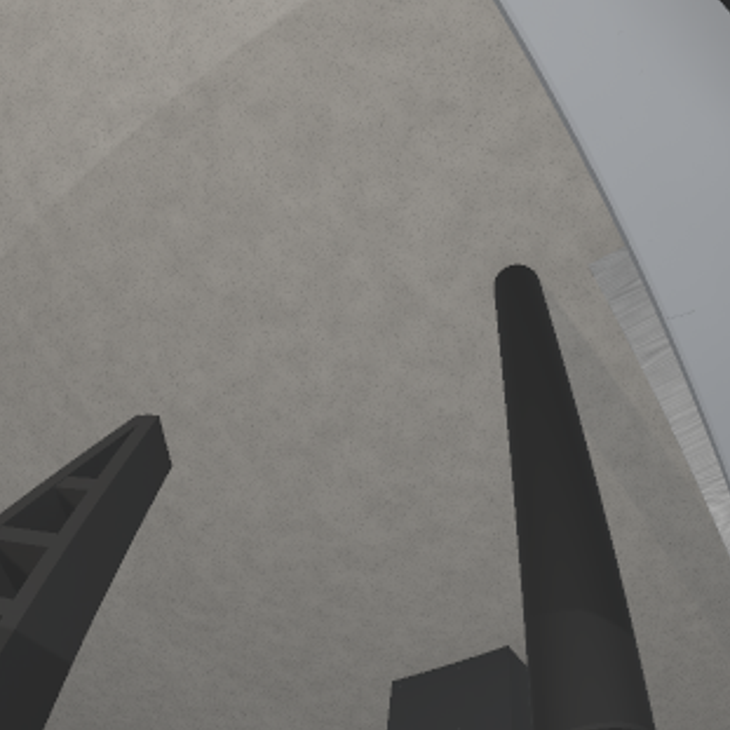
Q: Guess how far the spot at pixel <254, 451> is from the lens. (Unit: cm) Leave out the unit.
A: 145.8
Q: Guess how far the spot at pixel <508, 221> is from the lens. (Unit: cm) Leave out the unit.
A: 113.4
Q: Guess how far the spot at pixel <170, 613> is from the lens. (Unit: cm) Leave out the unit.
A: 180.2
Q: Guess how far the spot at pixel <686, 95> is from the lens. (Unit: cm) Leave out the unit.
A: 20.3
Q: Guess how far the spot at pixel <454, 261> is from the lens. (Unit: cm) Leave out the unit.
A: 118.6
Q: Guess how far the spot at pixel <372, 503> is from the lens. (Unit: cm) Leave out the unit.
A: 148.0
